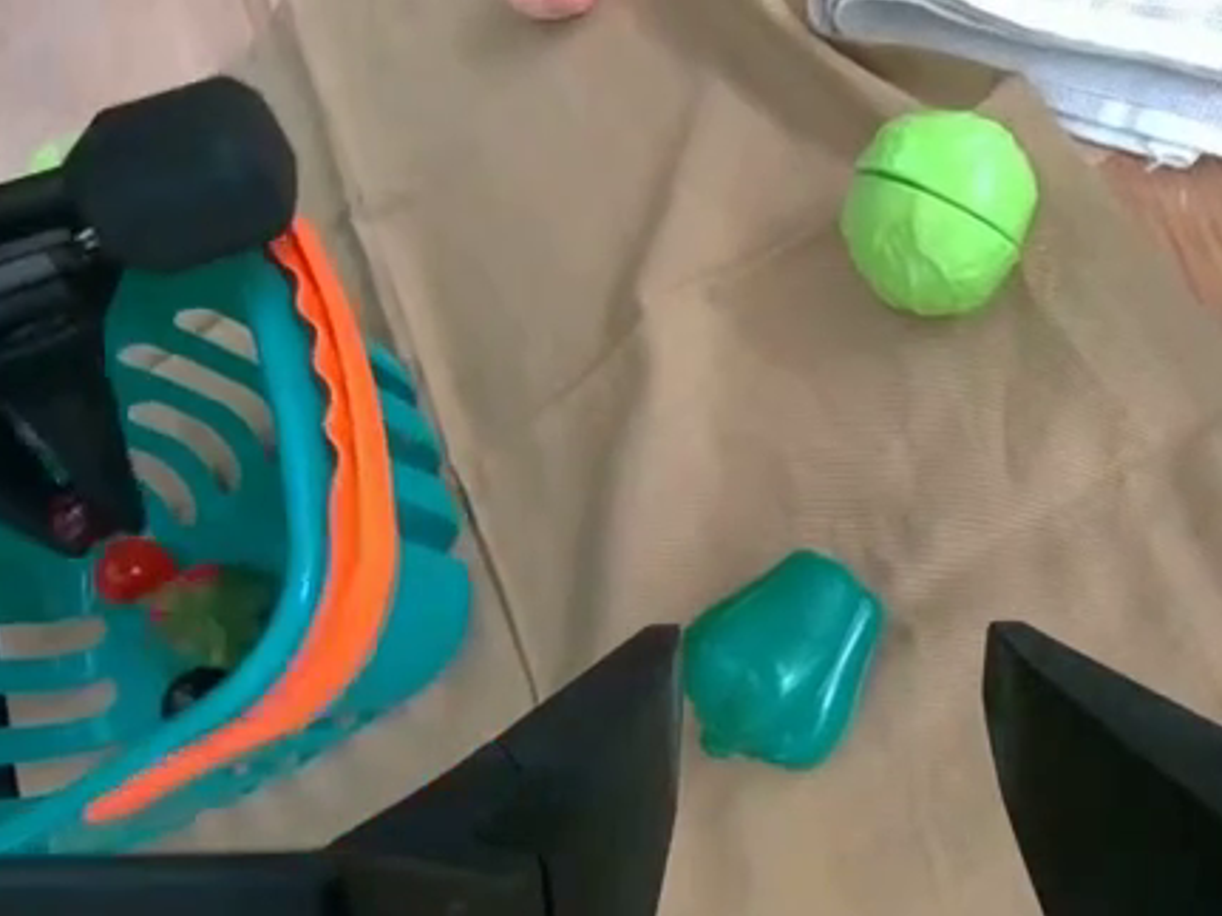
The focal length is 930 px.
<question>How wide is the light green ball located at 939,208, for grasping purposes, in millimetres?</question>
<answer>46</answer>
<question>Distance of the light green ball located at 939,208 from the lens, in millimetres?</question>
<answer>232</answer>
